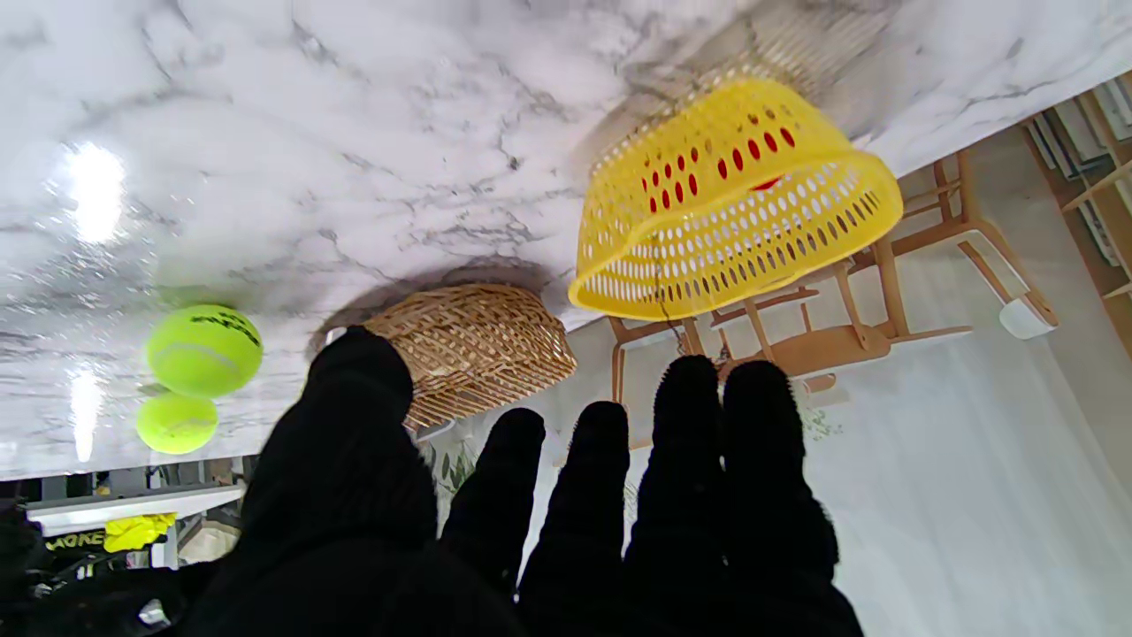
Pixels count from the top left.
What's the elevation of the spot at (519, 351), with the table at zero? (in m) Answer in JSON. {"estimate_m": 0.065}
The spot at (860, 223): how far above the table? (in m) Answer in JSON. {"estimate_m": 0.058}
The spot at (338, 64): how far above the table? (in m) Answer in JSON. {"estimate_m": 0.000}
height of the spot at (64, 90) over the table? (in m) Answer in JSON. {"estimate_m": 0.000}
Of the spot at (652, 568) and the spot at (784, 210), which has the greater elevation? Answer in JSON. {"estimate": "spot at (652, 568)"}
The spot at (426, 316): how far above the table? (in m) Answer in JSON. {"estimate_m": 0.029}
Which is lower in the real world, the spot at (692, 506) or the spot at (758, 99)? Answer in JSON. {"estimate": "spot at (758, 99)"}
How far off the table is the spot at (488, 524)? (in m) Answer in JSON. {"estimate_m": 0.169}
